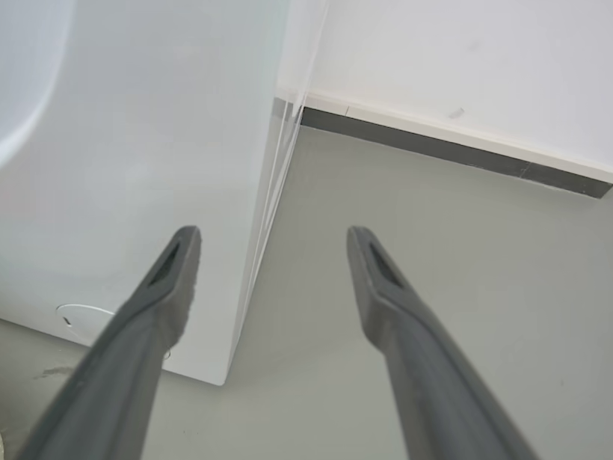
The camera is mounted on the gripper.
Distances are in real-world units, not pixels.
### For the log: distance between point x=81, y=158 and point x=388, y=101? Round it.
0.70 m.

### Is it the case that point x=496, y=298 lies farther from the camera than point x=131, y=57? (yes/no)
Yes.

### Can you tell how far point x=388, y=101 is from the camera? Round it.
0.77 m.

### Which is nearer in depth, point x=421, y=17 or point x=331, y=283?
Point x=331, y=283.

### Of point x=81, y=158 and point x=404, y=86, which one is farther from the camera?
Point x=404, y=86.

